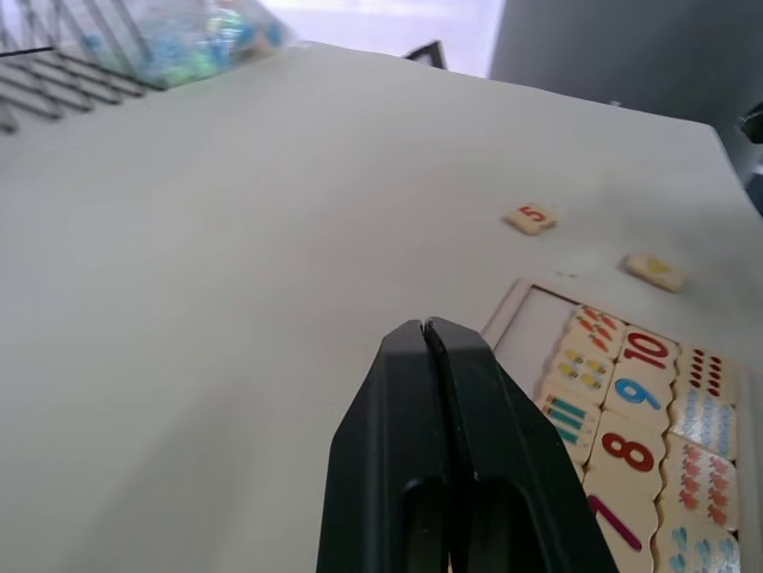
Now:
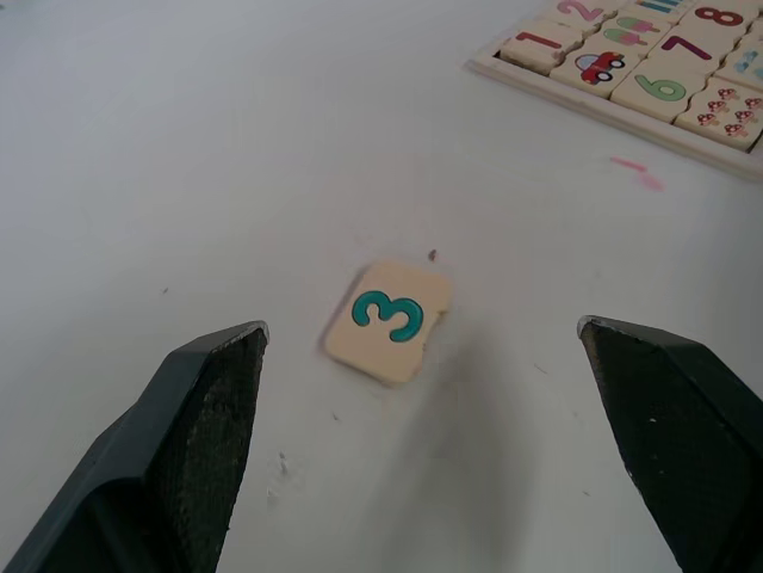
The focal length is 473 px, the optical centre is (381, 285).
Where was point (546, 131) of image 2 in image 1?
out of view
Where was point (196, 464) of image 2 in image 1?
on the gripper
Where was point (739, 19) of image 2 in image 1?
[649, 458]
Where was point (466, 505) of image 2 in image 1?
out of view
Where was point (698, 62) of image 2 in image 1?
[630, 558]
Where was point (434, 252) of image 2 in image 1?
out of view
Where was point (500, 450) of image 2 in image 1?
out of view
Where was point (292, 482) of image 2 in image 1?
out of view
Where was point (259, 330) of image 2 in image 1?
on the gripper
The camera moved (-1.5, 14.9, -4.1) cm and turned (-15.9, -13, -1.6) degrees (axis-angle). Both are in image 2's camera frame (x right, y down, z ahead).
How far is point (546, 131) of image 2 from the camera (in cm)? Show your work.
Match in image 1: out of view, so can't triangulate
Depth by eye ≈ 18.7 cm
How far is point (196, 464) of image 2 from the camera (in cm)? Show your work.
Match in image 1: it moves with the camera, so can't triangulate
Depth by eye ≈ 6.6 cm
